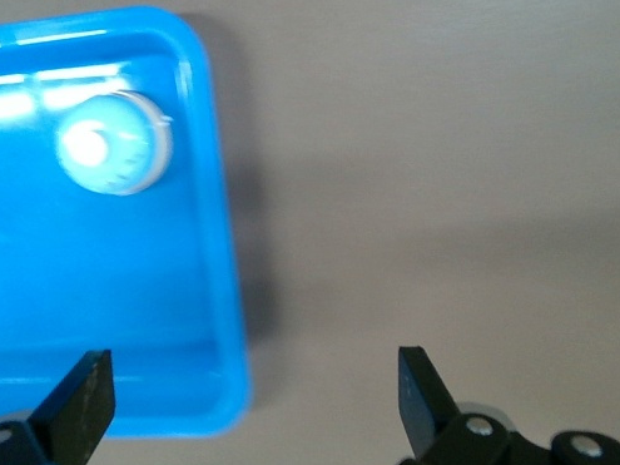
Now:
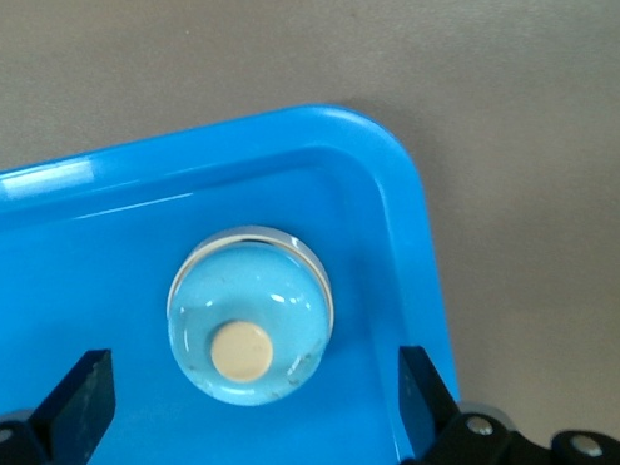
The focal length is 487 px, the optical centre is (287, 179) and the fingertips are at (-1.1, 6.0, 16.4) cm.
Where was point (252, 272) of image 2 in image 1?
[107, 107]
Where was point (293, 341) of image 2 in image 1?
[121, 151]
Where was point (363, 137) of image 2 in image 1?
[176, 29]
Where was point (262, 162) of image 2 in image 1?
[122, 41]
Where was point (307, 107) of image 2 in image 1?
[144, 7]
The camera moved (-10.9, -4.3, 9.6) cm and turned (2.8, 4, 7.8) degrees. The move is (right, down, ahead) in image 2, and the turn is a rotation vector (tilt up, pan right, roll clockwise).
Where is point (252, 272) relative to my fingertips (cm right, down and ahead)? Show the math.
Match in image 1: (107, 107)
Lens distortion: small
Corrected for the turn = (107, 107) rotated by (-2.8, -4, -7.8) degrees = (62, 157)
Parallax in x = 62 - 252 = -190 px
Pixels from centre = 62 - 287 = -225 px
Depth = (focal length * move right - pixels from centre * move ahead) / parallax = (487 * (-10.9) - (-225) * 9.6) / (-190) = (-5308.3 - (-2160)) / (-190) = -3148.3 / (-190) = 16.6 cm
Right of the camera = (x - centre x) * depth / focal length = (252 - 287) * 16.6 / 487 = -1.2 cm
Down from the camera = (y - centre y) * depth / focal length = (272 - 179) * 16.6 / 487 = 3.2 cm
From the fingertips = (right, down, depth) - fingertips = (-1.2, 3.2, 16.6) - (-1.1, 6.0, 16.4) = (-0.1, -2.8, 0.2) cm
If I closed now, would that point be between the fingertips? no
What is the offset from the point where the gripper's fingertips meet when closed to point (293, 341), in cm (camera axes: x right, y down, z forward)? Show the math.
Match in image 1: (121, 151)
Lens distortion: small
Corrected for the turn = (121, 151) rotated by (-2.8, -4, -7.8) degrees = (82, 200)
Parallax in x = 82 - 293 = -211 px
Pixels from centre = 82 - 287 = -205 px
Depth = (focal length * move right - pixels from centre * move ahead) / parallax = (487 * (-10.9) - (-205) * 9.6) / (-211) = (-5308.3 - (-1968)) / (-211) = -3340.3 / (-211) = 15.8 cm
Right of the camera = (x - centre x) * depth / focal length = (293 - 287) * 15.8 / 487 = 0.2 cm
Down from the camera = (y - centre y) * depth / focal length = (341 - 179) * 15.8 / 487 = 5.3 cm
From the fingertips = (right, down, depth) - fingertips = (0.2, 5.3, 15.8) - (-1.1, 6.0, 16.4) = (1.3, -0.7, -0.6) cm
If I closed now, would that point be between the fingertips? yes
